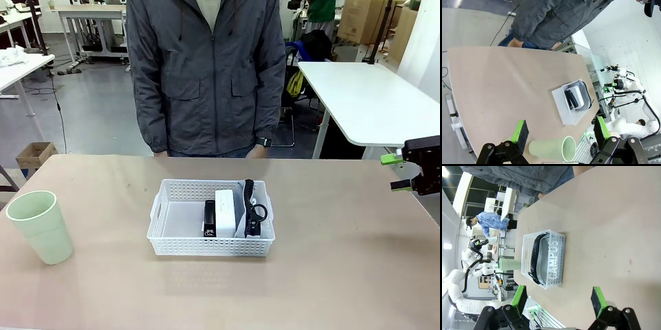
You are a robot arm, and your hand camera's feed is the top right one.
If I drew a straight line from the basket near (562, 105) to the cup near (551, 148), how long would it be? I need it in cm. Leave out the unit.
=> 28.7
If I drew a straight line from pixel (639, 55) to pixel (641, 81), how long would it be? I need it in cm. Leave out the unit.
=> 74.5
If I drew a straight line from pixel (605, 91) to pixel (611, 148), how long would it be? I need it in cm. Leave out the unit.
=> 232.8
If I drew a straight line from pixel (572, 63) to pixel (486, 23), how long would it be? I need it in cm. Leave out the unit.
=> 134.6
